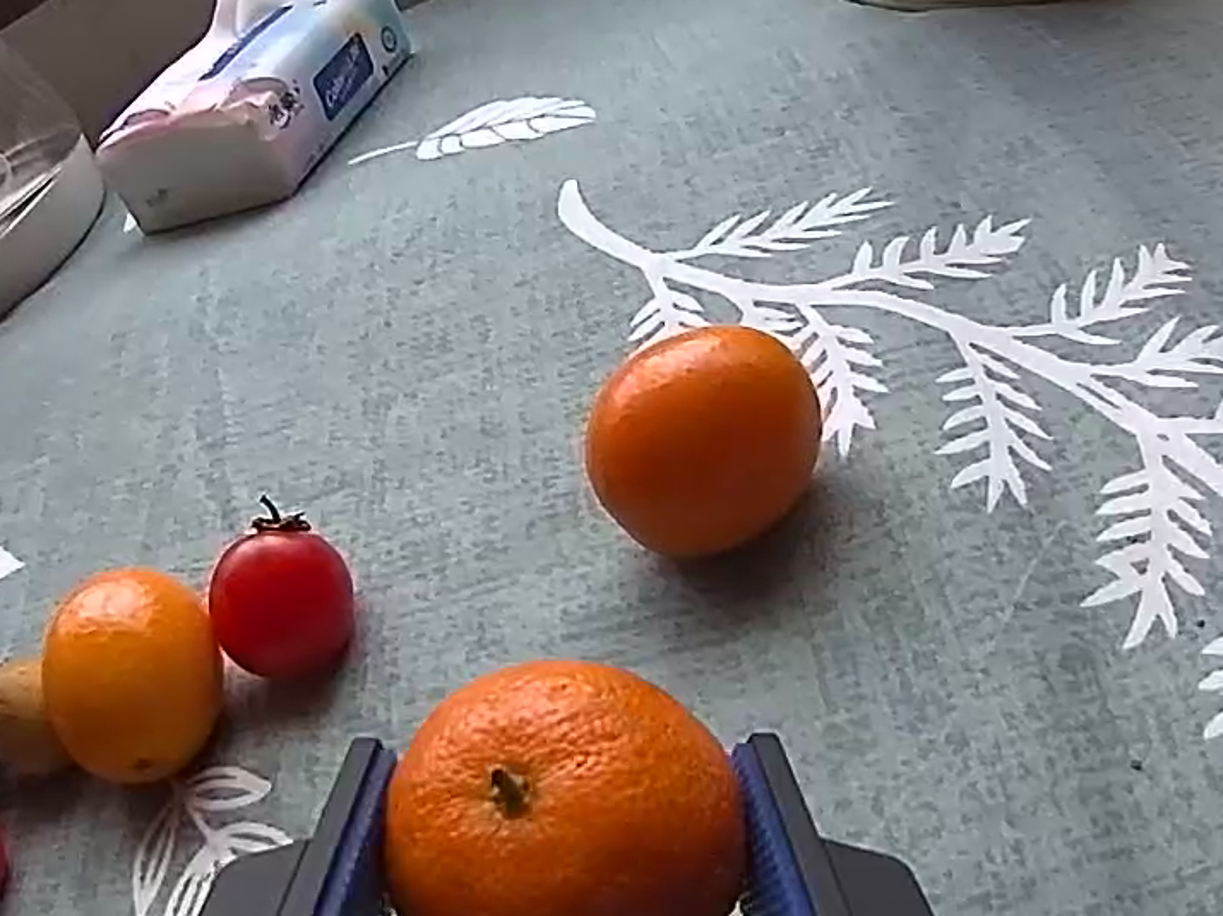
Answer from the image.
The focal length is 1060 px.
Prompt: In a mirrored, selfie-style preview of this shot, which way from the smaller orange at <703, 437> is the red tomato at <283, 591>: right or left?
Response: right

Prompt: Were the smaller orange at <703, 437> and the tissue pack at <254, 120> swapped, would the camera then see the smaller orange at <703, 437> to the right or left of the tissue pack at <254, 120>?
Response: left

Prompt: Suppose a laser rangefinder on the camera measures both. Which reflection returns sooner, the smaller orange at <703, 437> or the tissue pack at <254, 120>?
Response: the smaller orange

Prompt: If the lens is focused on the red tomato at <283, 591>, should I tell the photographer to turn the focus farther or nearer to sharpen the tissue pack at <254, 120>?
Response: farther

Prompt: Suppose a life-size photo of the red tomato at <283, 591> is scaled to the real-world size of the tissue pack at <254, 120>. Does it get reduced?
Response: no

Prompt: Which is nearer to bumping into the bottom border of the picture: the smaller orange at <703, 437> or the red tomato at <283, 591>?
Response: the red tomato

